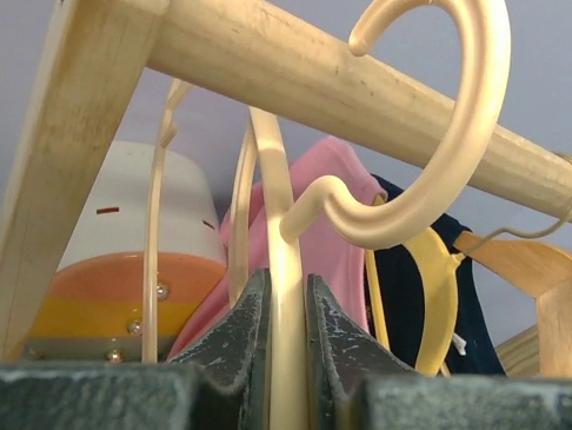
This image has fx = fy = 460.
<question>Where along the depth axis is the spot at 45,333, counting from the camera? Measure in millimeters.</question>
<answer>500 millimeters.</answer>
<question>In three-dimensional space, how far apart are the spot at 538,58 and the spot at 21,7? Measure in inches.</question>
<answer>23.3 inches.</answer>
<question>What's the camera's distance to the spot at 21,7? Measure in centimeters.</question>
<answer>40.7 centimeters.</answer>
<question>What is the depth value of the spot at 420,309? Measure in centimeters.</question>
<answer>42.1 centimeters.</answer>
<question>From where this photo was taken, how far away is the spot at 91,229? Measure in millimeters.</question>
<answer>459 millimeters.</answer>
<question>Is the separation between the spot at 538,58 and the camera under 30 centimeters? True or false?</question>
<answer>False.</answer>
